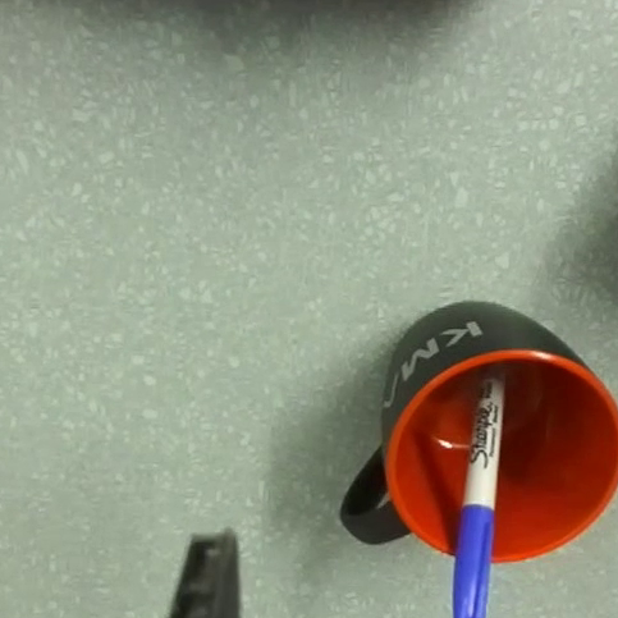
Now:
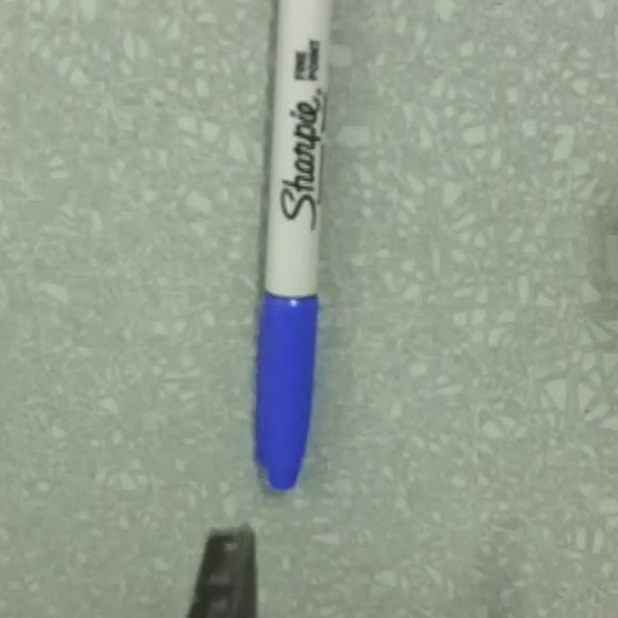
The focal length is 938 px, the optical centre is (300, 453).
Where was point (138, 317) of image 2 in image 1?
[26, 467]
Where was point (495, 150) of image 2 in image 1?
[215, 433]
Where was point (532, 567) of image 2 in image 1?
out of view
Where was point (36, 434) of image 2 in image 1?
out of view
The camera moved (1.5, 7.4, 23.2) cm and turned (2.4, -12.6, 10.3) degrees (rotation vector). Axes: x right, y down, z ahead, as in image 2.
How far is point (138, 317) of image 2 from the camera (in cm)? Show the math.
Match in image 1: (26, 467)
Lens distortion: small
With the camera's turn undone = (26, 467) rotated by (-2.4, 12.6, -10.3) degrees = (248, 534)
Disparity in y = 534 − 317 = 217 px
Pixels from centre = 534 − 453 = 81 px
Depth = (focal length × move down − pixels from centre × move ahead) ÷ disparity = (938 × 7.4 − 81 × 23.2) ÷ 217 = (6941.2 − 1879.2) ÷ 217 = 5062 ÷ 217 = 23.3 cm
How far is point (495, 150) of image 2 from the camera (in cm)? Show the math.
Match in image 1: (215, 433)
Lens distortion: small
With the camera's turn undone = (215, 433) rotated by (-2.4, 12.6, -10.3) degrees = (422, 469)
Disparity in y = 469 − 150 = 319 px
Pixels from centre = 469 − 453 = 16 px
Depth = (focal length × move down − pixels from centre × move ahead) ÷ disparity = (938 × 7.4 − 16 × 23.2) ÷ 319 = (6941.2 − 371.2) ÷ 319 = 6570 ÷ 319 = 20.6 cm
